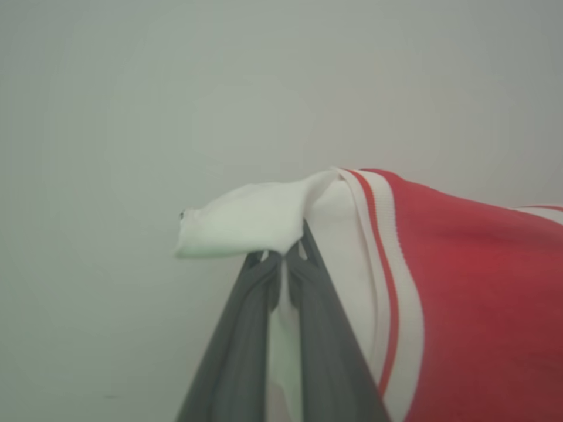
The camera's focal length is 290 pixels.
From the viewpoint of this shot, is point (313,143) under 10 cm away?
A: Yes B: No
B
Quick one: depth of point (88,146)?
A: 12.9 cm B: 19.2 cm
B
How far back from the lens is the pale bare wall located at (158,87)?
A: 5.0 cm B: 2.6 cm C: 18.8 cm D: 9.7 cm
C
Point (8,314): more than 40 cm from the lens or not?
A: No B: Yes
A
